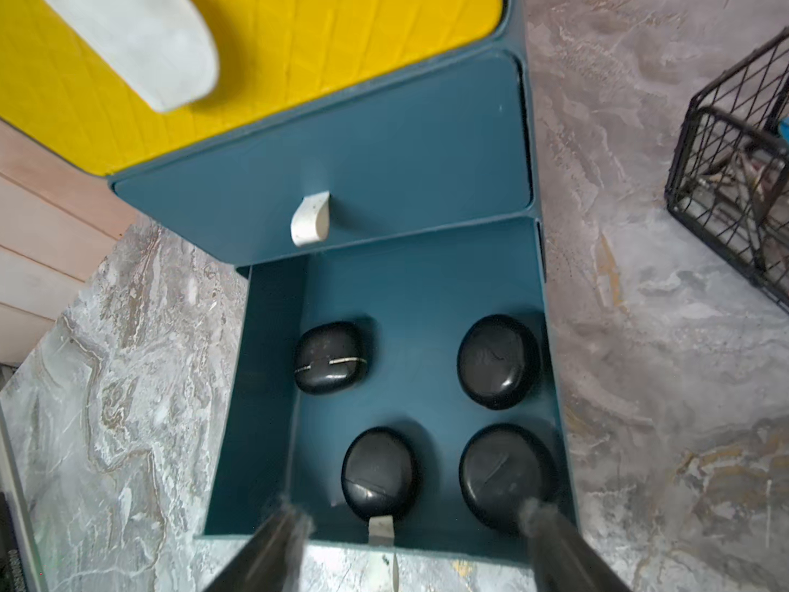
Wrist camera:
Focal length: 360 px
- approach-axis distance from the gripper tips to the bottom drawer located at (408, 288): 0.178 metres
